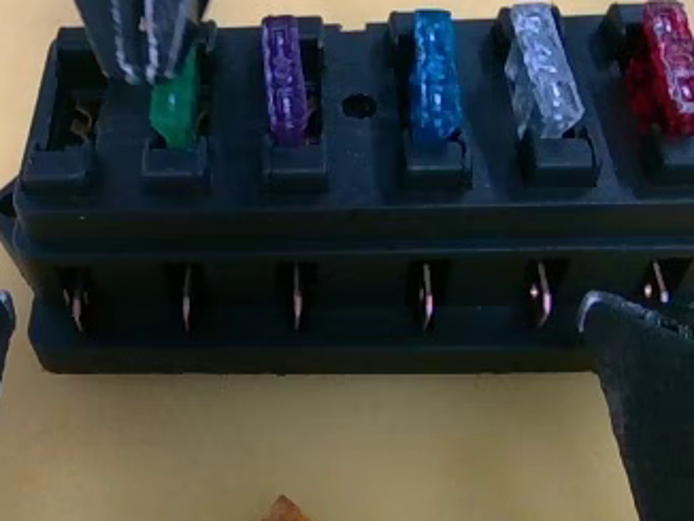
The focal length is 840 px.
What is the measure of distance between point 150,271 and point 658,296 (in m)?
0.067

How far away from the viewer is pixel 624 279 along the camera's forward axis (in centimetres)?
11.8

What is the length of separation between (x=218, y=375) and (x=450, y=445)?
0.034 metres

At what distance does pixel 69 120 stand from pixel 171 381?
1.62 inches

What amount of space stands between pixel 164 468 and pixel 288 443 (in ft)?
0.058

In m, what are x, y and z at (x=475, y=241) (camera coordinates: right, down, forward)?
(0.016, -0.003, 0.113)

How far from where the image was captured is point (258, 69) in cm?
11.2

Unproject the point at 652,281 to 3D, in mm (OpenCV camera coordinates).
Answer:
(39, 3, 117)

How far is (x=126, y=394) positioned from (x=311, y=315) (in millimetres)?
30

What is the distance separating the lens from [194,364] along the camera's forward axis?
119 mm

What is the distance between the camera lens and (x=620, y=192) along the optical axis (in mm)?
111

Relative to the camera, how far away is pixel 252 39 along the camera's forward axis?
0.373ft

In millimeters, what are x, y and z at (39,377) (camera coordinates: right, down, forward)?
(-46, 18, 122)

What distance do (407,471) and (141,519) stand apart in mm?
36

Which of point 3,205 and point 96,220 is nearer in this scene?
point 96,220

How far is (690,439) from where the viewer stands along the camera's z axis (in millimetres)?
85

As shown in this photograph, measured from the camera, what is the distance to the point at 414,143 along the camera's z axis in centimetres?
10.7

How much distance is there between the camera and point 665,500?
0.293ft

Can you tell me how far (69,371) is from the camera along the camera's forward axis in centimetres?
12.1
